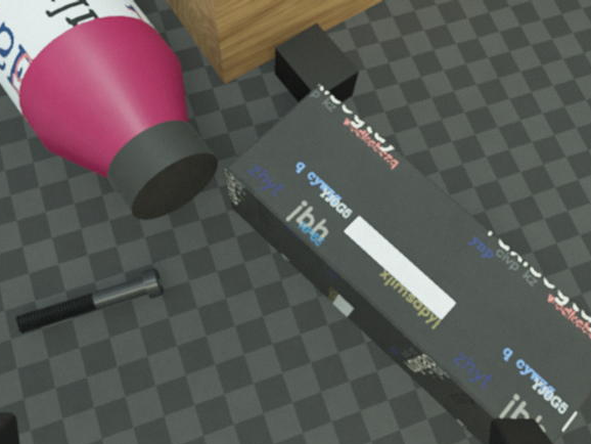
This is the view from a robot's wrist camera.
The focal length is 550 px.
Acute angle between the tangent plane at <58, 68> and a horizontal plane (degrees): 20 degrees
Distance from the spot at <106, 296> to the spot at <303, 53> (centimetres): 10.5 centimeters
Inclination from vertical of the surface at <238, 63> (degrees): 0 degrees
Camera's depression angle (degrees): 70 degrees
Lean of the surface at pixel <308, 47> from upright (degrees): 90 degrees
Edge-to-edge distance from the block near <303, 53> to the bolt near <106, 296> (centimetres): 7.8 centimeters
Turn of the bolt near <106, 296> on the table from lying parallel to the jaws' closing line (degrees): 20 degrees
